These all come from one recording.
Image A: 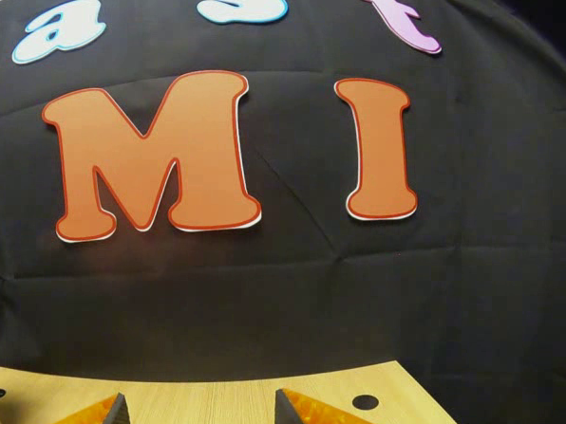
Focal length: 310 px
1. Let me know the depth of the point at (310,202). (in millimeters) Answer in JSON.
{"answer_mm": 535}
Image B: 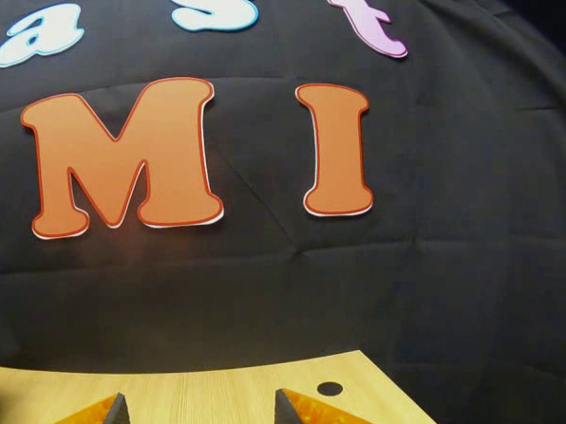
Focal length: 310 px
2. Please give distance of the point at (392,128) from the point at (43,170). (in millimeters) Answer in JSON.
{"answer_mm": 738}
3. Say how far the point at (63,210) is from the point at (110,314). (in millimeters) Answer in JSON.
{"answer_mm": 256}
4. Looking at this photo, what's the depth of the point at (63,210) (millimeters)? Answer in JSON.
{"answer_mm": 452}
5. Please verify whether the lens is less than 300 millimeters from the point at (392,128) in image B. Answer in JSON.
{"answer": false}
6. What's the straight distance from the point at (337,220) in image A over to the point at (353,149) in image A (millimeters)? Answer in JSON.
{"answer_mm": 151}
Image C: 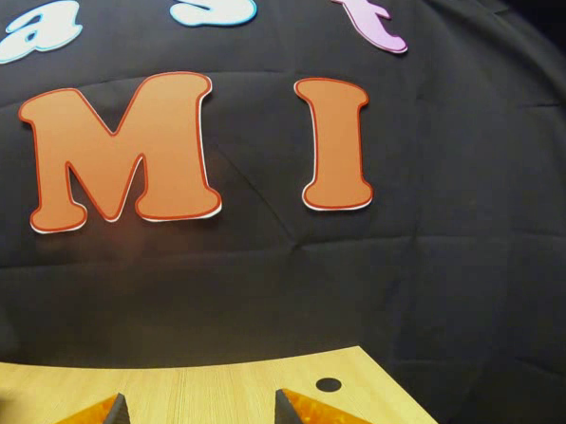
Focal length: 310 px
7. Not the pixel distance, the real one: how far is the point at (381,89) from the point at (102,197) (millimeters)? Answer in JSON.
{"answer_mm": 656}
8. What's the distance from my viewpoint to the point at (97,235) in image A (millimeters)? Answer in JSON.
{"answer_mm": 457}
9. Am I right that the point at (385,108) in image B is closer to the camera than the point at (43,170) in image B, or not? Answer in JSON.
{"answer": false}
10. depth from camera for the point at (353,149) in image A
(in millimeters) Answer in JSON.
{"answer_mm": 549}
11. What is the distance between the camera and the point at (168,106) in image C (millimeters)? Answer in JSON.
{"answer_mm": 505}
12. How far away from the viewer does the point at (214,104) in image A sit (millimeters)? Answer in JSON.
{"answer_mm": 495}
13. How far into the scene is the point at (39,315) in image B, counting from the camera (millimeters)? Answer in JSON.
{"answer_mm": 444}
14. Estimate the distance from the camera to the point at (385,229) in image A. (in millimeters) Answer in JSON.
{"answer_mm": 570}
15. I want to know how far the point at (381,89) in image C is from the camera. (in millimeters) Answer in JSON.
{"answer_mm": 643}
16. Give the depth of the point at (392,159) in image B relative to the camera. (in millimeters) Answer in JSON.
{"answer_mm": 655}
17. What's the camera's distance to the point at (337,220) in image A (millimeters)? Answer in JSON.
{"answer_mm": 548}
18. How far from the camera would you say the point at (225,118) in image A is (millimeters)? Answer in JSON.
{"answer_mm": 498}
